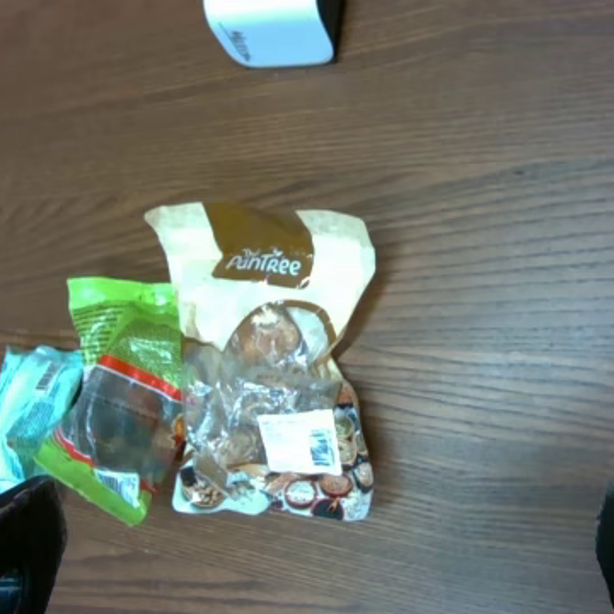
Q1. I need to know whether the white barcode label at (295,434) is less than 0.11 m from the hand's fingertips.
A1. No

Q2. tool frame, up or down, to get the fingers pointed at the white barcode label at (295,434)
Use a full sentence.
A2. For pointing at the white barcode label at (295,434), the required vertical shift in gripper coordinates is down.

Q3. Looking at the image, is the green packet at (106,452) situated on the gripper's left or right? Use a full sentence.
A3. In the photo, the green packet at (106,452) is found to the left of the gripper.

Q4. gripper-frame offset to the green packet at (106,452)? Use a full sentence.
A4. The TCP reaches the green packet at (106,452) after a tool-frame translation of 0.154 m left, 0.179 m down and 0.230 m forward.

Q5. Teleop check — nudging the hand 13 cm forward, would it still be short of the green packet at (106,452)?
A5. Yes

